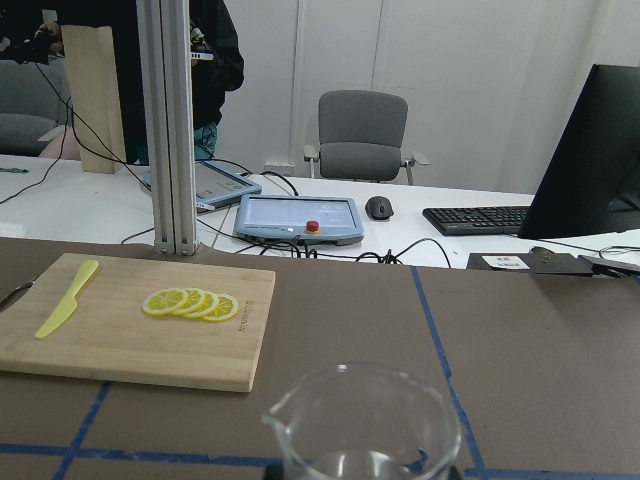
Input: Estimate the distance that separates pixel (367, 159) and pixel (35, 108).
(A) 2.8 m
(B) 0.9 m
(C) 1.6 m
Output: C
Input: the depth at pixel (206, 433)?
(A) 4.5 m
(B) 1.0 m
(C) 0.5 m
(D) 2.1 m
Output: C
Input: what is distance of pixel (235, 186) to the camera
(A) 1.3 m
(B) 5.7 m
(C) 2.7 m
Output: A
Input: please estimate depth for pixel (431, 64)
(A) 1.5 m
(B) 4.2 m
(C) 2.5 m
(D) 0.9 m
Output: C
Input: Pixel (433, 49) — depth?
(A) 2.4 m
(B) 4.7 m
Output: A
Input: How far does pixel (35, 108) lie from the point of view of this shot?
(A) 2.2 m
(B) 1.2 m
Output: A
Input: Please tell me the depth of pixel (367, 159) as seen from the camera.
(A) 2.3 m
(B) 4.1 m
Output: A
